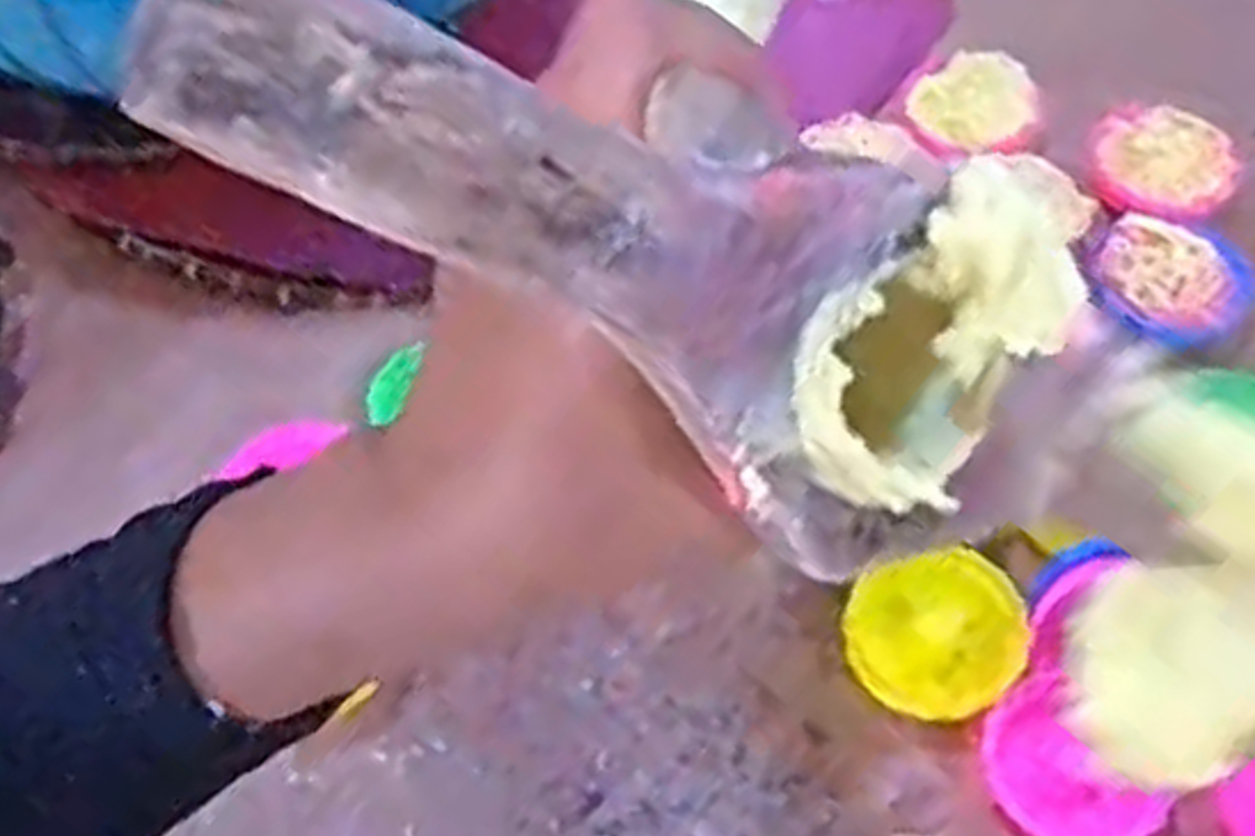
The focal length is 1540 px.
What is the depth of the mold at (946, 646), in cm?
56.6
